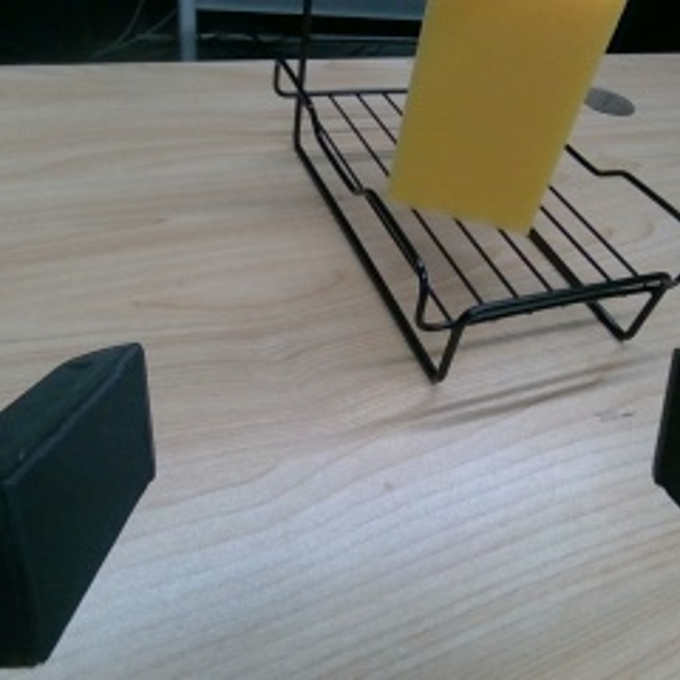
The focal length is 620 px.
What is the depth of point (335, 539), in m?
0.21
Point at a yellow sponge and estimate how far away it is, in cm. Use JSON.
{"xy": [511, 52], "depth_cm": 23.1}
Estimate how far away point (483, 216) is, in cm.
28.2
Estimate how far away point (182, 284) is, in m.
0.28
